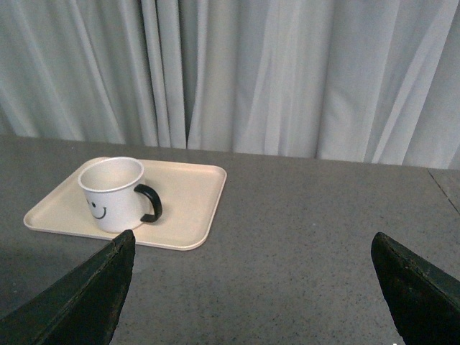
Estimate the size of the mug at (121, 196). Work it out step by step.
True span ≈ 11.9 cm
Opposite edges: (105, 158), (134, 227)
Apparent span = √((134 − 105)² + (227 − 158)²) = 75 px
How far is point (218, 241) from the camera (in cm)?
43.2
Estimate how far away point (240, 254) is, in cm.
40.9
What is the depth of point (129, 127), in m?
0.71
